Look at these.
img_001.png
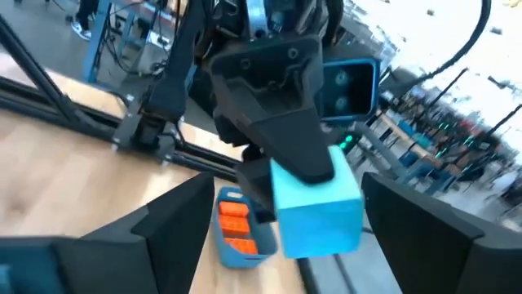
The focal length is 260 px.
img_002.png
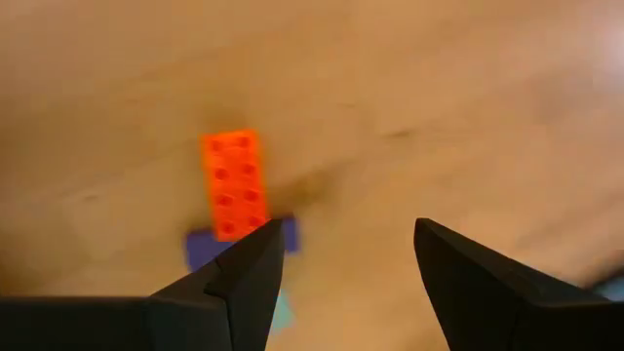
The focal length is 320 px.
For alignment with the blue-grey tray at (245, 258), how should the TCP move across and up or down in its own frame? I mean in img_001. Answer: Roughly 35 millimetres to the left and 285 millimetres down.
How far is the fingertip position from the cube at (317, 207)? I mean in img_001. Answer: The fingertips are 17 millimetres from the cube at (317, 207).
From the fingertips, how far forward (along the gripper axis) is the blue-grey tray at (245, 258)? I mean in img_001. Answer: Approximately 257 millimetres.
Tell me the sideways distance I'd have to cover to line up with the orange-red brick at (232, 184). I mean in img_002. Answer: Should be 61 millimetres to the left.
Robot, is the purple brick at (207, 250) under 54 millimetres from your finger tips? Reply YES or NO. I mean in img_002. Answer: NO
